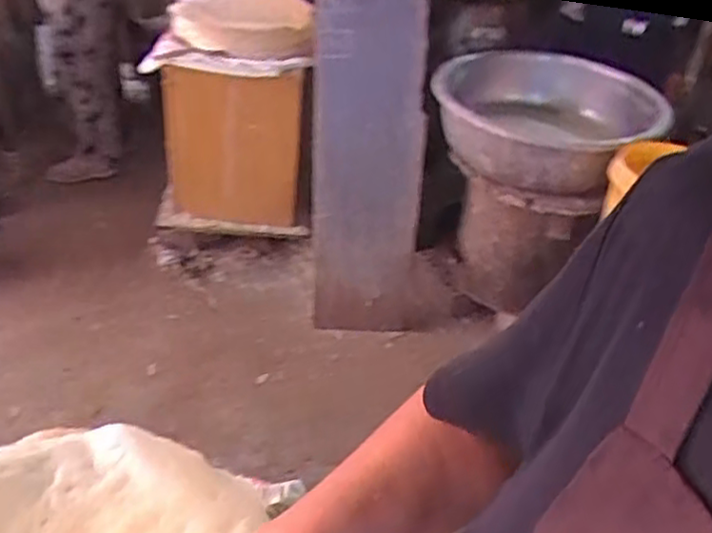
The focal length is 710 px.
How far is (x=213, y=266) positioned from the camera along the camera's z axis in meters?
2.176

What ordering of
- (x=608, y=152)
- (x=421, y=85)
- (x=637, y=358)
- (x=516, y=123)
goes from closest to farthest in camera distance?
(x=637, y=358) → (x=608, y=152) → (x=516, y=123) → (x=421, y=85)

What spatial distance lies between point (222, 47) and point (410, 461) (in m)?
1.808

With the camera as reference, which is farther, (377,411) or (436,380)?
(377,411)

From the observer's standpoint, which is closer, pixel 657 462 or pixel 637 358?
pixel 657 462

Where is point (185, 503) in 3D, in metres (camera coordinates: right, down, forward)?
(-0.154, 0.213, 0.638)

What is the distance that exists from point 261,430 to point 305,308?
1.584 feet

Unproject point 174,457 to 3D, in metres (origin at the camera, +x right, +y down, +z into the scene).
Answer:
(-0.174, 0.183, 0.682)

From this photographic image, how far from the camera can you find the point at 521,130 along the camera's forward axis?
1714 mm

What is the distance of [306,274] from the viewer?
86.87 inches

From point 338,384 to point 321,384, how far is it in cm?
4.6

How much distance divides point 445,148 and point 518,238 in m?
0.346

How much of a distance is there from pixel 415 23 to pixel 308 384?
3.375ft

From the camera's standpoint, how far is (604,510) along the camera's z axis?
0.242m

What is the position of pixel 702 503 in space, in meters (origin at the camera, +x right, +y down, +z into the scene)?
(0.105, 0.072, 0.216)

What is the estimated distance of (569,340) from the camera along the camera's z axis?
308 millimetres

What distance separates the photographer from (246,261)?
2.147m

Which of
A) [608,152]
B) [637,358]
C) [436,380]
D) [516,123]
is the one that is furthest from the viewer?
[516,123]

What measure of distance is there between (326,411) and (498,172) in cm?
74.2

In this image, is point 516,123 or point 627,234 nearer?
point 627,234

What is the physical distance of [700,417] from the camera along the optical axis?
0.228 m

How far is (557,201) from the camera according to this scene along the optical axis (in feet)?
5.373

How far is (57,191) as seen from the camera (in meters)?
2.449
